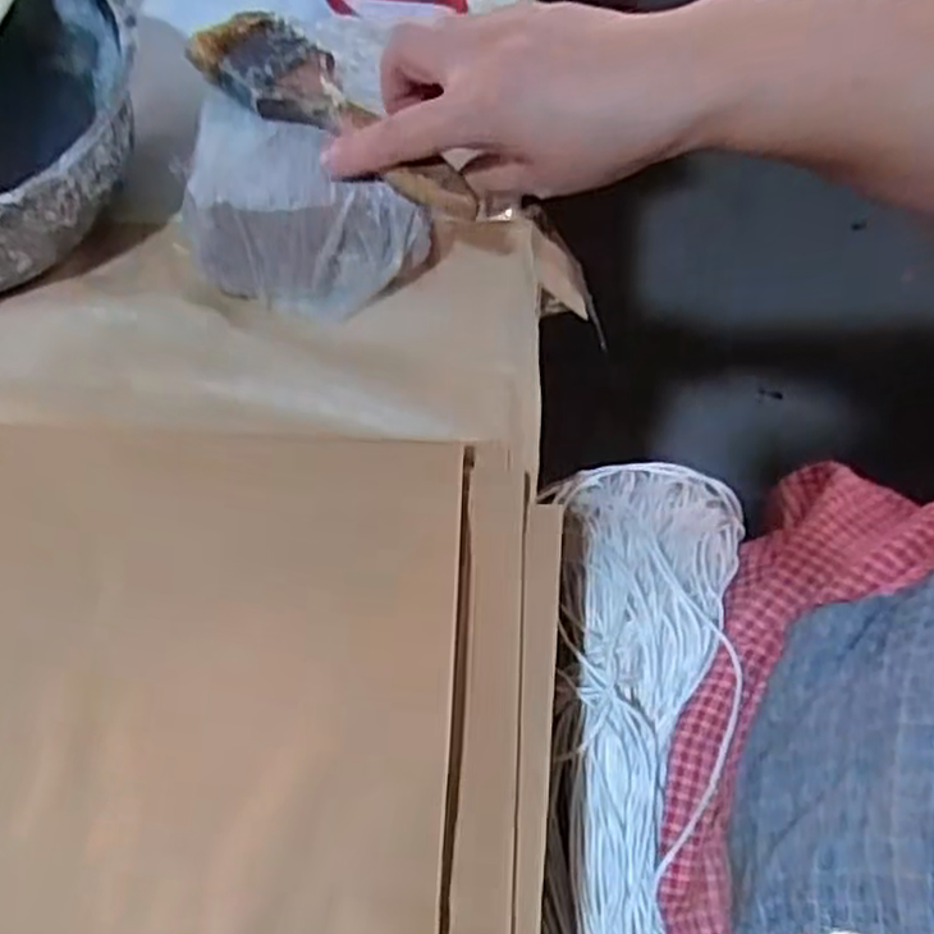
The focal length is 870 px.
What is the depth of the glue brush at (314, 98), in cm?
40.5
